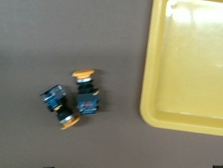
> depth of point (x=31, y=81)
About 54.2 centimeters from the camera.
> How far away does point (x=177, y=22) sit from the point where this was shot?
I'd estimate 46.7 centimeters.
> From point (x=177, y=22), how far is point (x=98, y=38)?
15.0 centimeters or so.
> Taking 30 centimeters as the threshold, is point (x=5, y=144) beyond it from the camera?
yep
